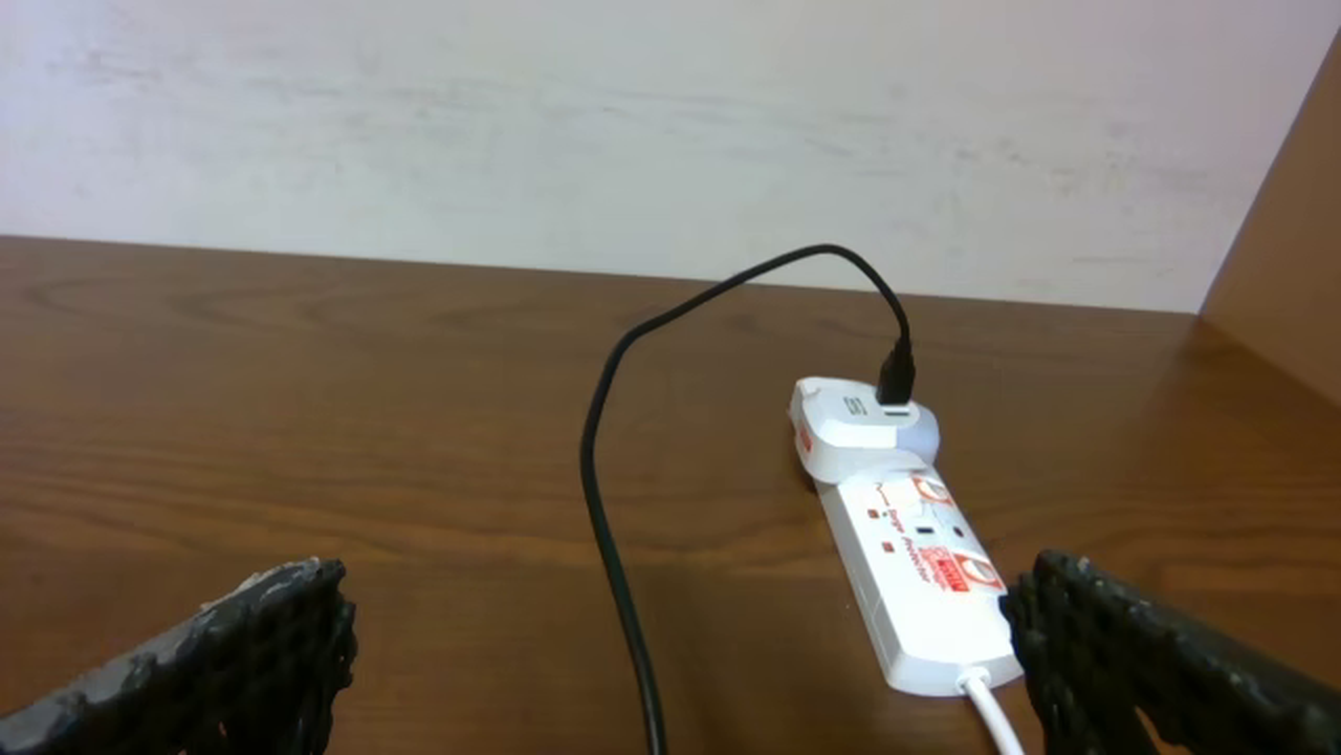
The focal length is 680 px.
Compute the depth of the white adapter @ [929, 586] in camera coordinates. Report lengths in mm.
Approximately 300 millimetres.
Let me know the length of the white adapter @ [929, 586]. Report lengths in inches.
Approximately 6.3 inches.
